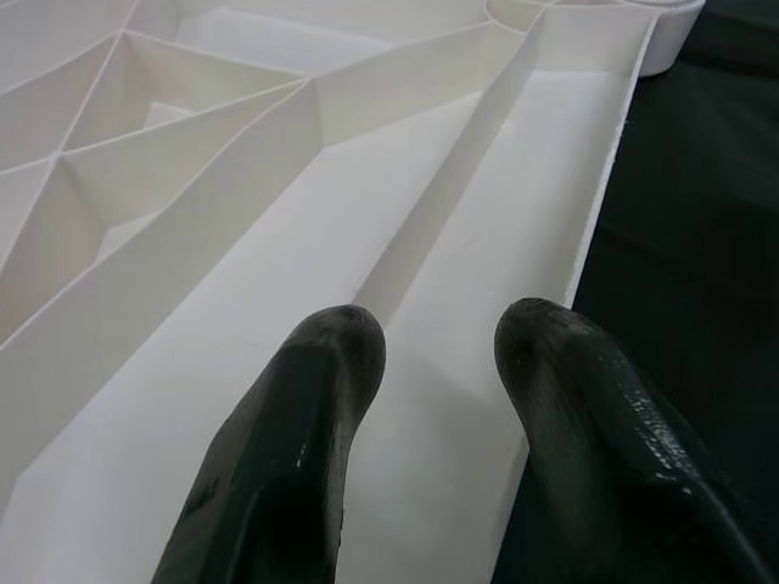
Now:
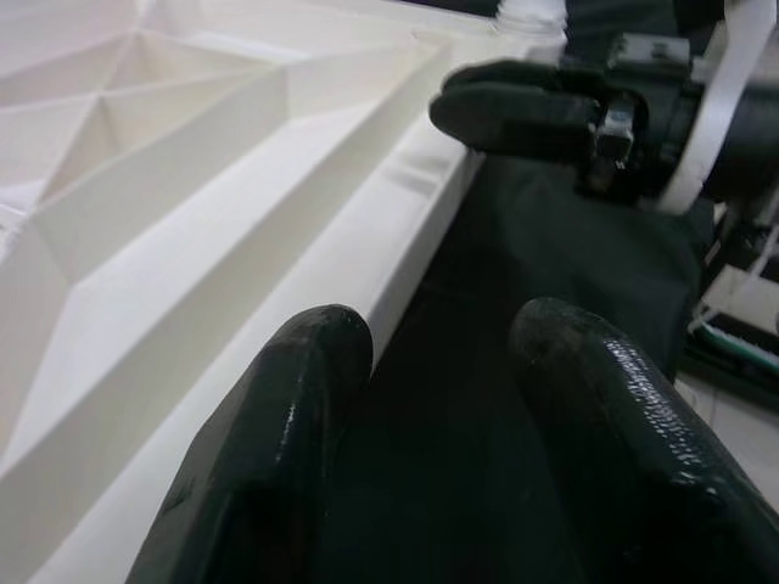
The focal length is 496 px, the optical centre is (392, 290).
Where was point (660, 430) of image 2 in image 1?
on the gripper
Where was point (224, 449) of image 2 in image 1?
on the gripper
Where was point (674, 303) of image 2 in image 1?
out of view
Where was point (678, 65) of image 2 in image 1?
out of view
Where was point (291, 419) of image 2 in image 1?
on the gripper
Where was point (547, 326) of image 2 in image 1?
on the gripper
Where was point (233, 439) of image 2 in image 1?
on the gripper
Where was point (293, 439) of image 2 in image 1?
on the gripper
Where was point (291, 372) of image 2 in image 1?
on the gripper
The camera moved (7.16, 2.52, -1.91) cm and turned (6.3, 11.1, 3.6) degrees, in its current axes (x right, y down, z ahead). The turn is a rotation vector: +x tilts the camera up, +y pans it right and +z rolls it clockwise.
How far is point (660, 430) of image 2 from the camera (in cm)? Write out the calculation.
Match in image 1: it moves with the camera, so can't triangulate
Estimated depth ≈ 5.9 cm
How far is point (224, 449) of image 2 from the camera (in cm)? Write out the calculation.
Match in image 1: it moves with the camera, so can't triangulate
Estimated depth ≈ 5.9 cm
